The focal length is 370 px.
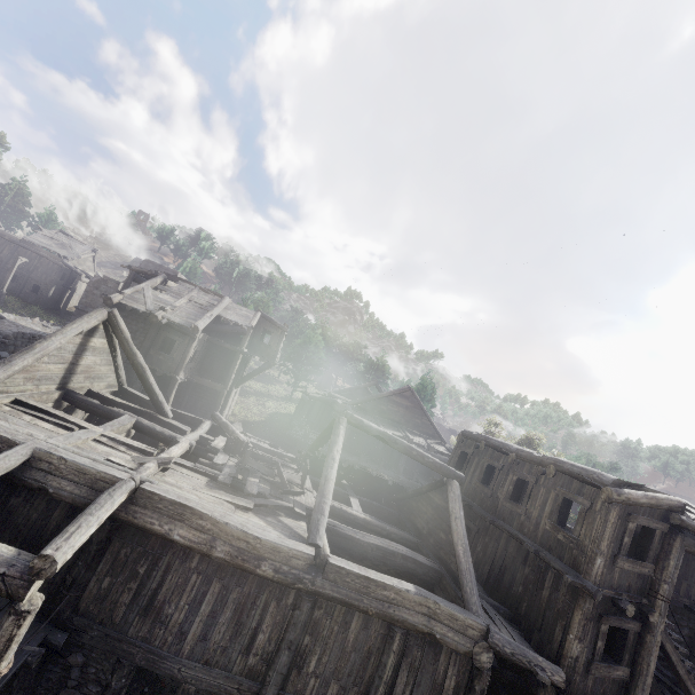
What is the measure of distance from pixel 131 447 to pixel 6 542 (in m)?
3.26

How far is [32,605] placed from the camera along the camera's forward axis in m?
5.75

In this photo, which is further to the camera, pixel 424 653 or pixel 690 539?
pixel 690 539

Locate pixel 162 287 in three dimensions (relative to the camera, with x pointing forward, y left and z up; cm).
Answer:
(2397, 1227, 387)

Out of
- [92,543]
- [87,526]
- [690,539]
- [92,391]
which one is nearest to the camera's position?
[87,526]

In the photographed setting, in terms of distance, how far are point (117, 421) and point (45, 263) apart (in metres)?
39.6

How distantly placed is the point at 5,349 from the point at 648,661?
32.4m

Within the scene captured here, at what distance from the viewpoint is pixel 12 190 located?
61.5 m

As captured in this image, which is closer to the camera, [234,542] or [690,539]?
[234,542]

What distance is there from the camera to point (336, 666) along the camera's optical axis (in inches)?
330

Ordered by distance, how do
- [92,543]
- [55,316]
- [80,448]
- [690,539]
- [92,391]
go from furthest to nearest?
1. [55,316]
2. [92,391]
3. [690,539]
4. [80,448]
5. [92,543]

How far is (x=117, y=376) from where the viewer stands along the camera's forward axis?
15.7 m

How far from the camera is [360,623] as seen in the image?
8.57m

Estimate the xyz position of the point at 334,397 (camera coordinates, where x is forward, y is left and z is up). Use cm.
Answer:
(3214, 115, -451)

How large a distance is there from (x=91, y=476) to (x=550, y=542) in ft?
43.1

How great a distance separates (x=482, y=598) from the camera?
11.2 meters

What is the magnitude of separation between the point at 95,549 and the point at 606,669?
13300 mm

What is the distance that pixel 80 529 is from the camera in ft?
20.9

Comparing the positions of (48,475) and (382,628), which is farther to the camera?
(382,628)

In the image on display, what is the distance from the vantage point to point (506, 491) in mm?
14485

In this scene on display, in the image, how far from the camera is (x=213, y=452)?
12.9 meters

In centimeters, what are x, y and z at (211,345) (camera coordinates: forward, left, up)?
(2606, 980, 10)

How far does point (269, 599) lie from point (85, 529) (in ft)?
14.1
